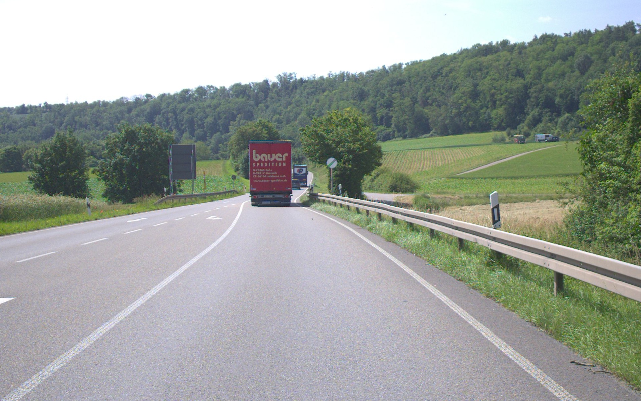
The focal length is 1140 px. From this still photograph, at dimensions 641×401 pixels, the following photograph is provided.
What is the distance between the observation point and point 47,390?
8.39 metres

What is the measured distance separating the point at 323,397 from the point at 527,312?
5499 millimetres

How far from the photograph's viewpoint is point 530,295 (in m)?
13.4

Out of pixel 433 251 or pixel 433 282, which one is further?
pixel 433 251

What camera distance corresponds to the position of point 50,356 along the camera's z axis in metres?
9.91

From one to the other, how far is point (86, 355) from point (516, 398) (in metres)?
3.96

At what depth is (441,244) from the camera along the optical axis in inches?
910

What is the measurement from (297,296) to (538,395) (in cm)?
711

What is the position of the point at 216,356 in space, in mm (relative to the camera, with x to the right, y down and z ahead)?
(-884, 1375, 9925)

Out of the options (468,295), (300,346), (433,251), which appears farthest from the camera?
(433,251)

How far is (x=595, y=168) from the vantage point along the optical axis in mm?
24851

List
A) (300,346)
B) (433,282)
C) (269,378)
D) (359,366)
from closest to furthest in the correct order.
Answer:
1. (269,378)
2. (359,366)
3. (300,346)
4. (433,282)

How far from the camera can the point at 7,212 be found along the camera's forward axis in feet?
141

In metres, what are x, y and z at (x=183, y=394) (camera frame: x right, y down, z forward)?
(-0.96, 1.40, 8.16)

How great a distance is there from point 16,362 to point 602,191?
59.2ft

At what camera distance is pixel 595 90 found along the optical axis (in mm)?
24633

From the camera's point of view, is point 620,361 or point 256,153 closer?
point 620,361

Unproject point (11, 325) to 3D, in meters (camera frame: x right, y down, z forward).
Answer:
(-3.21, 1.34, 11.96)

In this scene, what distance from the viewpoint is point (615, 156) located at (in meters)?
23.7

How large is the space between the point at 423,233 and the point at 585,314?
1528cm

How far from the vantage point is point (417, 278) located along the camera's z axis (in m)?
17.7

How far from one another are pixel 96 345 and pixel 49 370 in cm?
132

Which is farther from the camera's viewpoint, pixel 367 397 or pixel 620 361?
pixel 620 361
